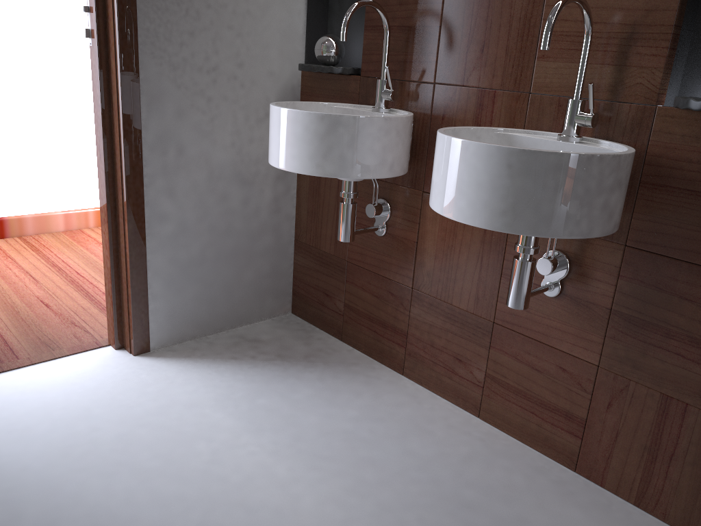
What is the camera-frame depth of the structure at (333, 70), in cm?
207.7
